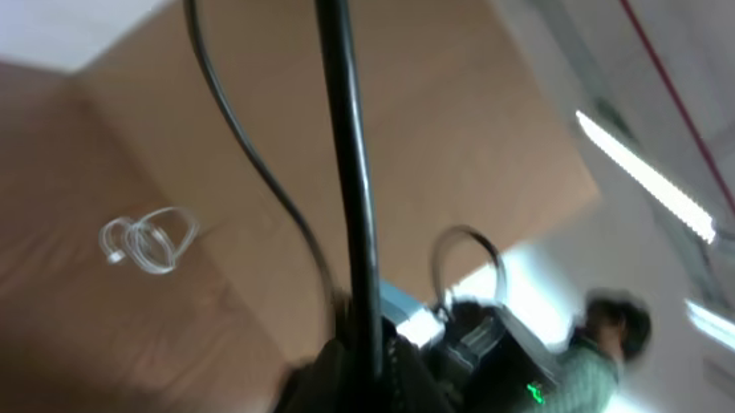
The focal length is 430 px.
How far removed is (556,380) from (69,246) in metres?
0.64

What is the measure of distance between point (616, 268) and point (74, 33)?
13.473 ft

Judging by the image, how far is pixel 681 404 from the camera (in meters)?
3.93

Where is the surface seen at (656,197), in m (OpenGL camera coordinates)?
(2.406, 0.077, -3.573)

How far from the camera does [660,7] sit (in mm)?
2963

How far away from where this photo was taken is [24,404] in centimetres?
42.3

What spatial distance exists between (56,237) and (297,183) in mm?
442

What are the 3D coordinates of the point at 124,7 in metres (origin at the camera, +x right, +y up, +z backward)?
(-0.448, 0.366, -0.785)

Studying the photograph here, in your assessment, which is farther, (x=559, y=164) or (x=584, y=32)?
(x=584, y=32)

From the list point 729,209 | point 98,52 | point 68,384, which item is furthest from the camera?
point 729,209

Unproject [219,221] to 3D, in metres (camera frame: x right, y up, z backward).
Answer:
(-0.319, -0.032, -0.928)

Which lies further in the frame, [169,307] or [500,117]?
[500,117]

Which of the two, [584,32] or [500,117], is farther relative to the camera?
[584,32]

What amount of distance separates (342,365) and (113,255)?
27.93 inches

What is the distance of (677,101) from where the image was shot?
117.37 inches

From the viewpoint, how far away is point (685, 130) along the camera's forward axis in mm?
3061

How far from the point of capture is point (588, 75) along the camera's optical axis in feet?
11.18

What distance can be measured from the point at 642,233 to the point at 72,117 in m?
4.13

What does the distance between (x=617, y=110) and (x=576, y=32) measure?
70.4 centimetres

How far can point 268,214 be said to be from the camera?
3.040 feet

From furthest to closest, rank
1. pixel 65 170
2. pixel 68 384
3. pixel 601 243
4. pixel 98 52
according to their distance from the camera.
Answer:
pixel 601 243, pixel 98 52, pixel 65 170, pixel 68 384

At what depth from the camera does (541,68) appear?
3.48 meters

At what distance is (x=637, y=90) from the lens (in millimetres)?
3216
